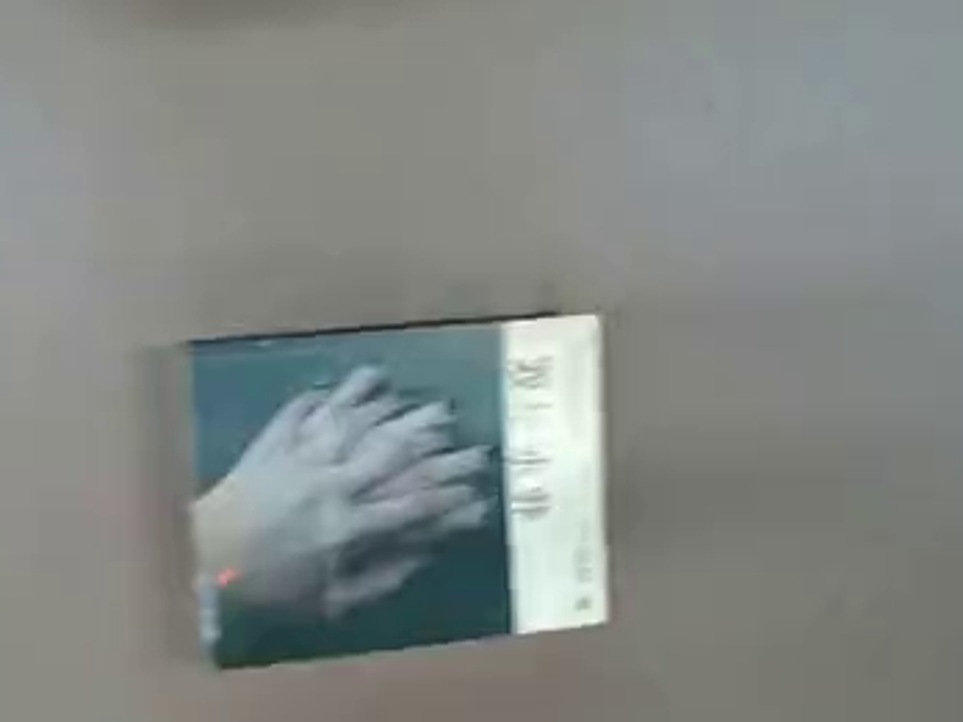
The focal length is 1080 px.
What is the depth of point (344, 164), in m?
0.52
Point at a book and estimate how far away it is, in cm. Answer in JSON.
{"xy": [399, 485], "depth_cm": 53.6}
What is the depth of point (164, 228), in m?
0.52
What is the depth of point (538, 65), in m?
0.52
